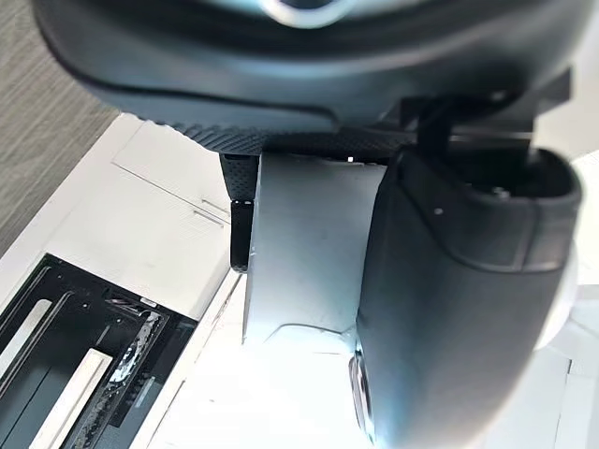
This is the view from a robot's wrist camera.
1. What depth does the camera see the spot at pixel 155,340 at?
A: 1.686 metres
B: 0.983 metres
B
2. Depth reading at the spot at pixel 279,197?
A: 0.022 metres
B: 0.034 metres
C: 0.052 metres
D: 0.080 metres
D
3. How do the spot at pixel 64,218 and the spot at pixel 444,78 compare, which is closer to the camera?
A: the spot at pixel 64,218
B: the spot at pixel 444,78
B
4. camera to the spot at pixel 147,91 distance pls
A: 0.044 metres
B: 0.012 metres
C: 0.019 metres
D: 0.029 metres
A
5. I wonder if the spot at pixel 157,212 is further away from the camera than the spot at pixel 250,145.
A: Yes
B: No
A
